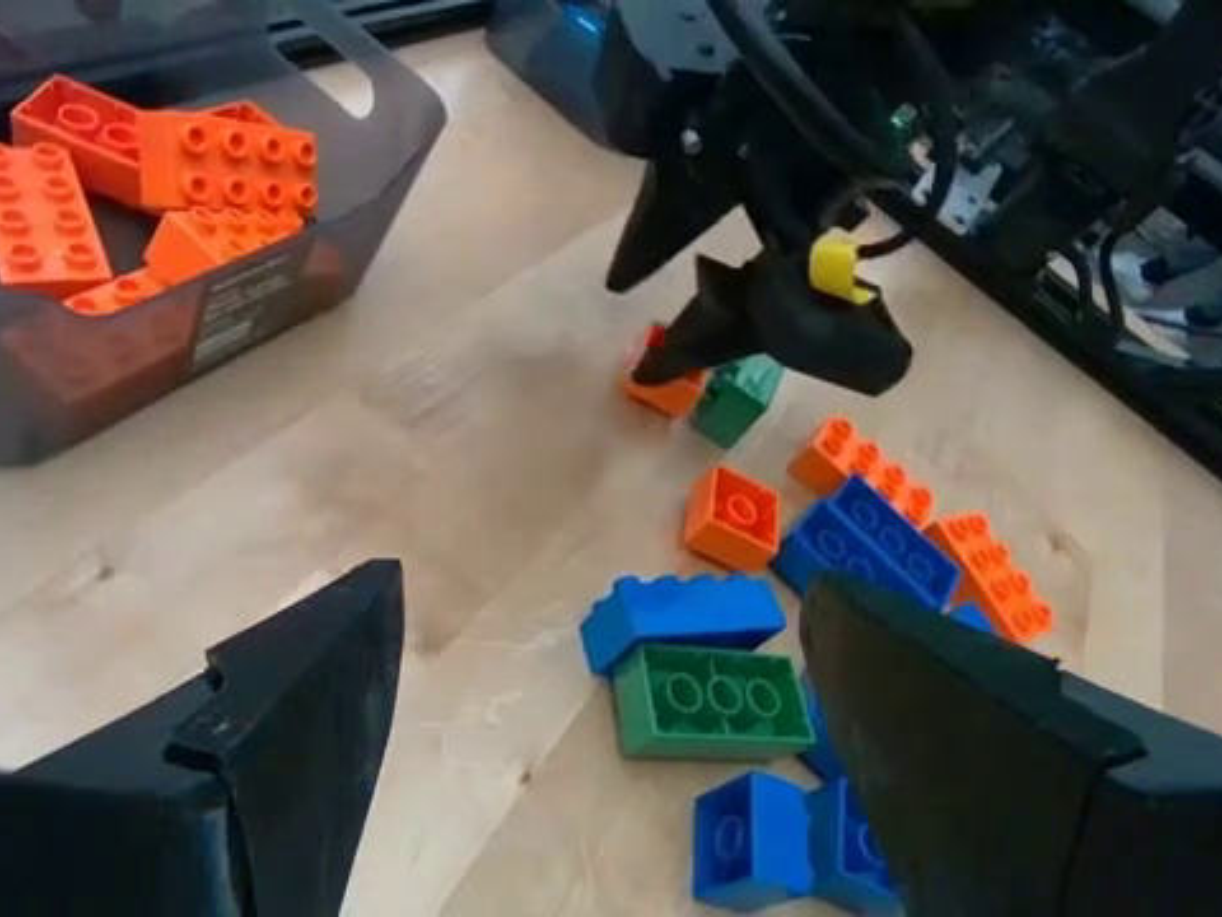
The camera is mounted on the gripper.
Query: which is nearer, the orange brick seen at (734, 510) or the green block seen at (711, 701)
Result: the green block
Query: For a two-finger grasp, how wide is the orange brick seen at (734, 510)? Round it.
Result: about 0.04 metres
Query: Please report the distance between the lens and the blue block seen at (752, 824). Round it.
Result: about 0.24 metres
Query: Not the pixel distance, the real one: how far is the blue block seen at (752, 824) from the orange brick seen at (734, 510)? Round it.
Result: about 0.13 metres
